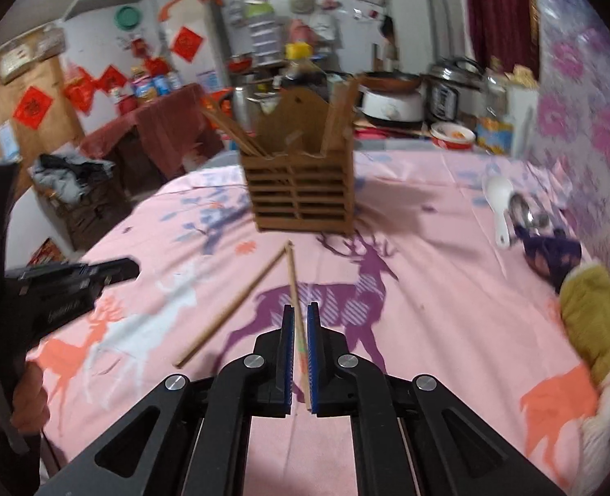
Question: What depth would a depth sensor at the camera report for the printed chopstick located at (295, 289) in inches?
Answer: Maybe 10.8 inches.

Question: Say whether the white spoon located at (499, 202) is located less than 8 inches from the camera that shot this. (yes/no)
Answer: no

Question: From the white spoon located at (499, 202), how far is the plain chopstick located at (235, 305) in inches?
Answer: Straight line: 17.4 inches.

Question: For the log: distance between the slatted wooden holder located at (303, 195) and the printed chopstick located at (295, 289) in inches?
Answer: Around 5.0 inches.

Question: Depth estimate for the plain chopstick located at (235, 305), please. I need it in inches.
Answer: It's about 10.5 inches away.

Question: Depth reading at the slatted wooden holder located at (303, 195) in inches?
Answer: It's roughly 12.9 inches from the lens.

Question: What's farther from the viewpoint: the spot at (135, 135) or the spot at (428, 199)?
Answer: The spot at (135, 135) is farther.

